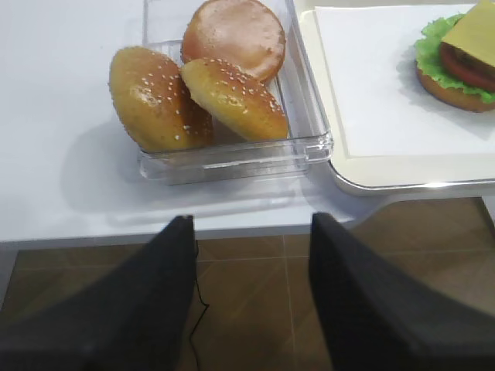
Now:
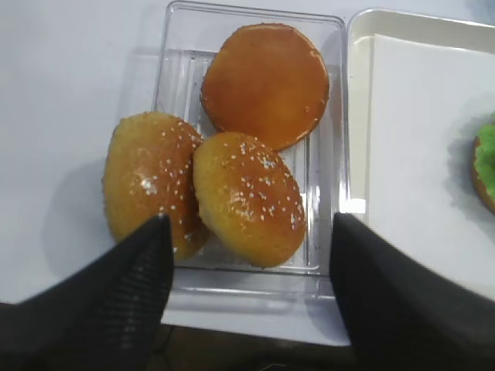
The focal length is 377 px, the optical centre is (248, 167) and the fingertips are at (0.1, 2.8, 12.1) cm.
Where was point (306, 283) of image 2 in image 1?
[301, 180]
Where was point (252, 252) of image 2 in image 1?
[241, 120]
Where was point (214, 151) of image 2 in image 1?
[196, 60]
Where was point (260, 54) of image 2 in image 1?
[223, 18]
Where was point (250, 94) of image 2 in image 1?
[220, 46]
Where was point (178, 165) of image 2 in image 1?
[168, 74]
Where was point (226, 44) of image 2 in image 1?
[194, 16]
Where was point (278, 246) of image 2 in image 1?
[262, 119]
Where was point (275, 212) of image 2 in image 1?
[255, 94]
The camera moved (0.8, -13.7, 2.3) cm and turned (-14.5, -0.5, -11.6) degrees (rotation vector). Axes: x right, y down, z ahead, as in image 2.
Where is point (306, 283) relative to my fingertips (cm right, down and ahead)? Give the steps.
Match in image 1: (301, 180)
Lens distortion: small
Without the rotation = (301, 180) rotated by (14.5, 0.5, 11.6) degrees = (311, 95)
Disparity in y = 95 - 283 = -188 px
Pixels from centre = 95 - 167 = -72 px
Depth = (focal length * move down - pixels from centre * move ahead) / disparity = (377 * (-13.7) - (-72) * 2.3) / (-188) = (-5164.9 - (-165.6)) / (-188) = -4999.3 / (-188) = 26.6 cm
Right of the camera = (x - centre x) * depth / focal length = (306 - 248) * 26.6 / 377 = 4.1 cm
Down from the camera = (y - centre y) * depth / focal length = (283 - 167) * 26.6 / 377 = 8.2 cm
Offset = (right, down, depth) - fingertips = (4.1, 8.2, 26.6) - (0.1, 2.8, 12.1) = (4.0, 5.4, 14.5) cm
Between the fingers? no
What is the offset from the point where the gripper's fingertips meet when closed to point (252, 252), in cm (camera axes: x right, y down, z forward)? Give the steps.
Match in image 1: (241, 120)
Lens distortion: small
Without the rotation = (241, 120) rotated by (14.5, 0.5, 11.6) degrees = (264, 18)
Disparity in y = 18 - 252 = -234 px
Pixels from centre = 18 - 167 = -149 px
Depth = (focal length * move down - pixels from centre * move ahead) / disparity = (377 * (-13.7) - (-149) * 2.3) / (-234) = (-5164.9 - (-342.7)) / (-234) = -4822.2 / (-234) = 20.6 cm
Right of the camera = (x - centre x) * depth / focal length = (252 - 248) * 20.6 / 377 = 0.2 cm
Down from the camera = (y - centre y) * depth / focal length = (252 - 167) * 20.6 / 377 = 4.6 cm
Offset = (right, down, depth) - fingertips = (0.2, 4.6, 20.6) - (0.1, 2.8, 12.1) = (0.1, 1.8, 8.5) cm
Between the fingers? no
